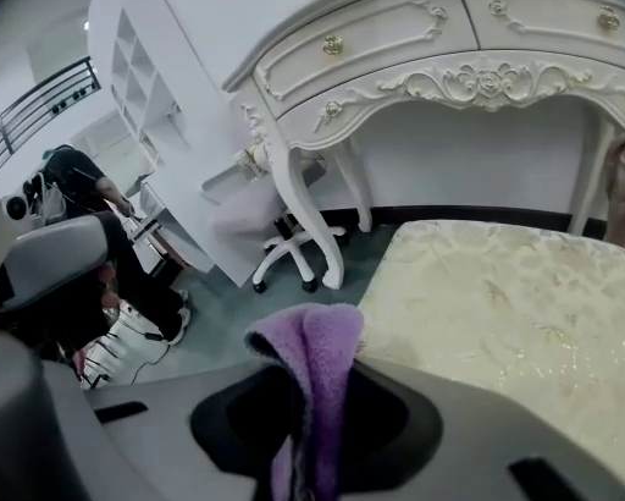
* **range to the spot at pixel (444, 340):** 3.7 in.
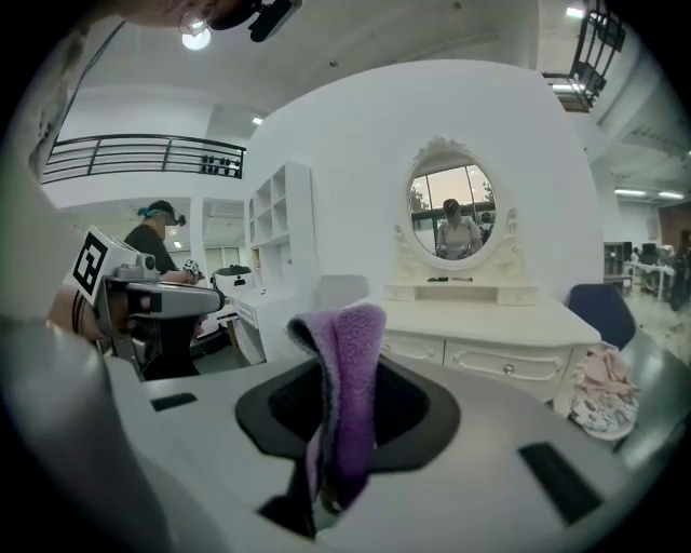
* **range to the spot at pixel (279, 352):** 42.9 in.
